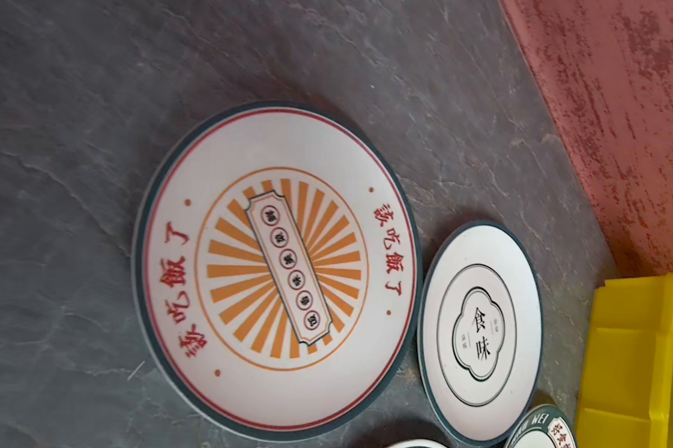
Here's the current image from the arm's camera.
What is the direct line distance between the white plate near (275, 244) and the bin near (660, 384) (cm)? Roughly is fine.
42 centimeters
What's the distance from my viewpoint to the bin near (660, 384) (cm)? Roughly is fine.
43 centimeters
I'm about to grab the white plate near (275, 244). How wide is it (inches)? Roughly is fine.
7 inches
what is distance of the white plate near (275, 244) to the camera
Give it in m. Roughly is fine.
0.24 meters
